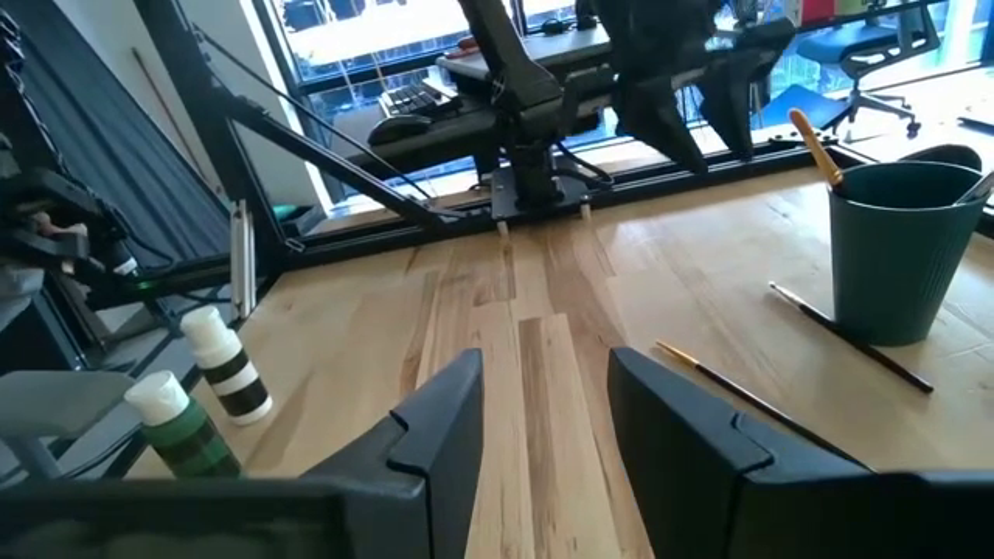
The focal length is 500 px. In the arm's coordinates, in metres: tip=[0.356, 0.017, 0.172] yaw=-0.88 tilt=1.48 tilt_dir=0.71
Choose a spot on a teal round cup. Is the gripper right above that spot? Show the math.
Teal round cup: pixel (903, 232)
Going straight down, the gripper lands: below the picture
Error right in the picture ≈ 0.209 m
Error up in the picture ≈ 0.188 m
Picture right, in the arm's axes = (cos(yaw), sin(yaw)) = (cos(-0.88), sin(-0.88)) = (0.637, -0.771)
Picture up, in the arm's axes = (-sin(yaw), cos(yaw)) = (0.771, 0.637)
Move = error right × picture right + error up × picture up = 0.209 × (0.637, -0.771) + 0.188 × (0.771, 0.637) = (0.278, -0.041) m
New position = tip + move = (0.356, 0.017) + (0.278, -0.041) = (0.634, -0.024) m
Length of the move = √(0.278² + (-0.041)²) = 0.281 m
Lined up (within 0.02 m)? 0.281 ≥ 0.02, so no
